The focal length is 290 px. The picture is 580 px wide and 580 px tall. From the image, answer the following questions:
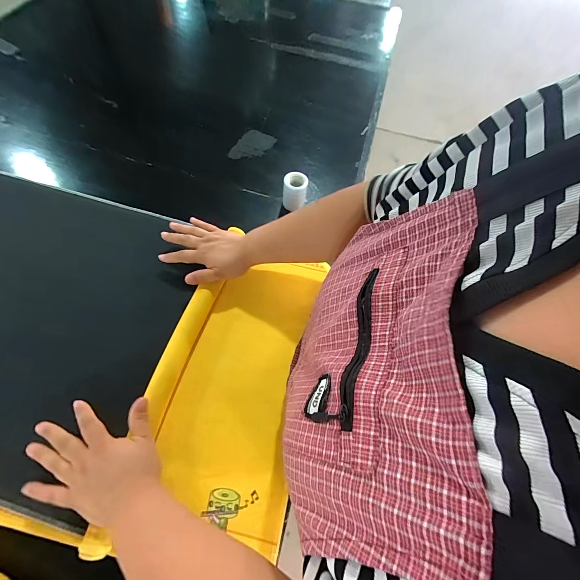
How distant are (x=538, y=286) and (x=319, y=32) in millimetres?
1497

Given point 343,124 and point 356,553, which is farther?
point 343,124

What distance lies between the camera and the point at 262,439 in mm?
434

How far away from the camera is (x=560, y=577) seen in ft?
0.345

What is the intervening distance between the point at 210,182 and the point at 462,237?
0.611 meters

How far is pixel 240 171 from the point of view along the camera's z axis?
0.713m

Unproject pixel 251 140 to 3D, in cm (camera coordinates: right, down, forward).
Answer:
(-10.1, -39.0, 76.4)

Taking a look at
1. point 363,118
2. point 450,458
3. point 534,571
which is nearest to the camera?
point 534,571

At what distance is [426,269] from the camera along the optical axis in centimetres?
21.6

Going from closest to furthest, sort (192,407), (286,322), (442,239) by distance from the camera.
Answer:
(442,239) → (192,407) → (286,322)

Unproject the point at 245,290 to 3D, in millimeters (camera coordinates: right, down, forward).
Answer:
(-83, 0, 547)

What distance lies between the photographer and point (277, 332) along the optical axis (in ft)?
1.698

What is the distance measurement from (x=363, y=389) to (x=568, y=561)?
4.38 inches

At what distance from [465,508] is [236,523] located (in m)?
0.369

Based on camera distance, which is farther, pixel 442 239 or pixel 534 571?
pixel 442 239

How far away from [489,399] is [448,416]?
2.2cm

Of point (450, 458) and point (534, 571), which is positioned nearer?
point (534, 571)

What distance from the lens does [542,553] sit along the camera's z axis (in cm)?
11.1

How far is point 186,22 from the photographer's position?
4.711 feet

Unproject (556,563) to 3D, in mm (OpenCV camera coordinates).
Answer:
(98, 100, 107)

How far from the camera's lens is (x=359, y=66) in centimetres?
106.1

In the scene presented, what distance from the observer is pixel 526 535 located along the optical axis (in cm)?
11.6

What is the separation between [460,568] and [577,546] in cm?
4.4
